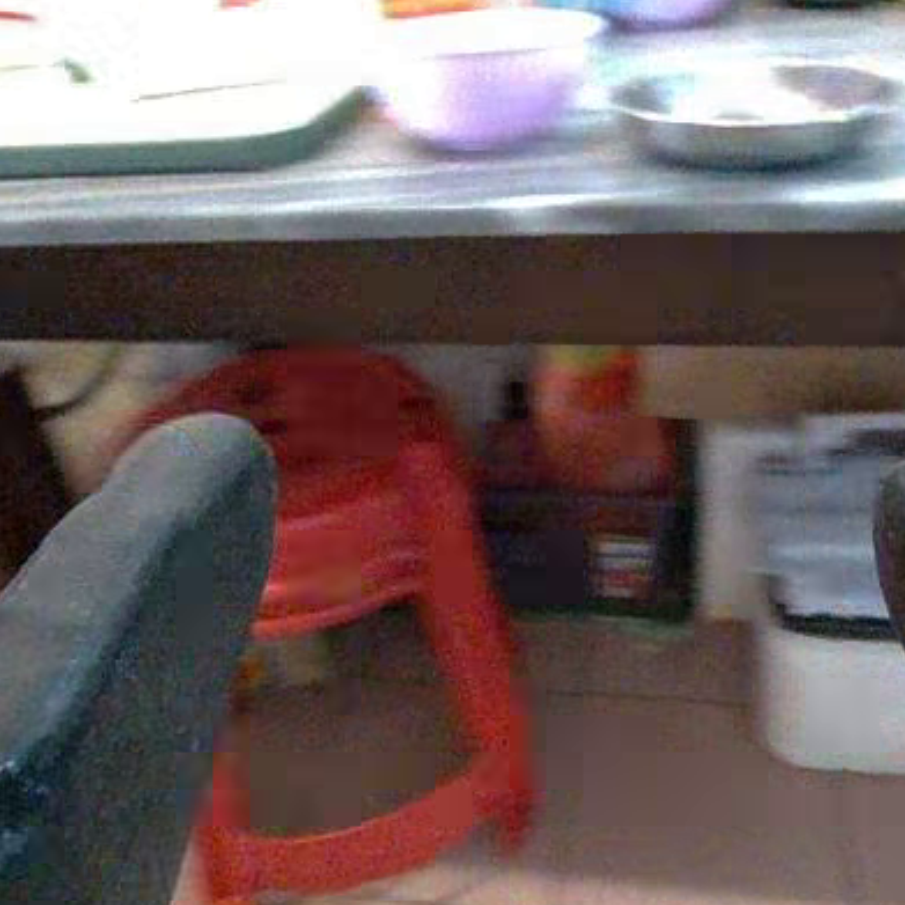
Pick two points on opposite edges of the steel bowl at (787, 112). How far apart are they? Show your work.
Physical size ≈ 14.5 cm
Opposite edges: (628, 128), (896, 102)
Size in the image = √((896 − 628)² + (128 − 102)²) = 269 px
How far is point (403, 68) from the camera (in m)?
0.509
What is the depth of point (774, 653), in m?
0.927
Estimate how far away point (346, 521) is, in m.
0.740
